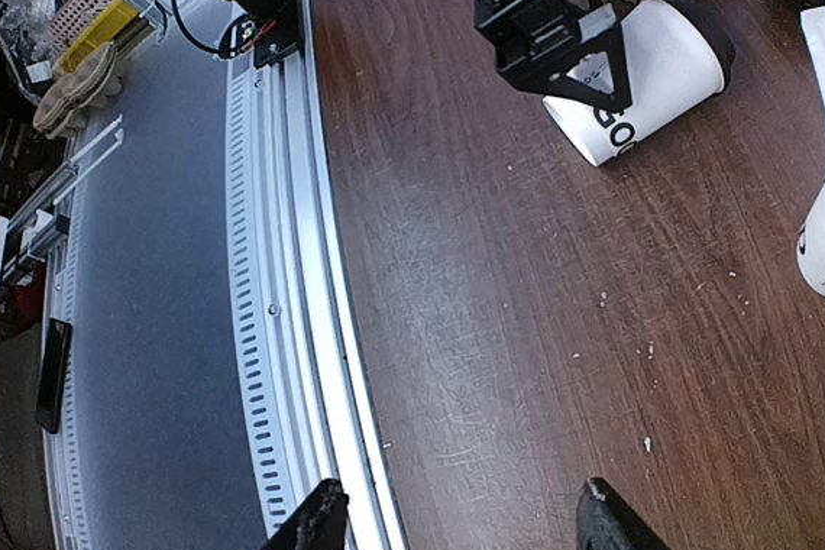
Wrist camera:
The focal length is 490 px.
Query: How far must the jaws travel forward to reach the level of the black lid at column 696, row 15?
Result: roughly 0.25 m
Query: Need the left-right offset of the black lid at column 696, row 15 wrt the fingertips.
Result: right by 0.16 m
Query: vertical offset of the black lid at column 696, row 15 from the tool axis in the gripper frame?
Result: up by 0.12 m
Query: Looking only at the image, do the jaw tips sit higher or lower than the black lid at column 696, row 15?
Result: lower
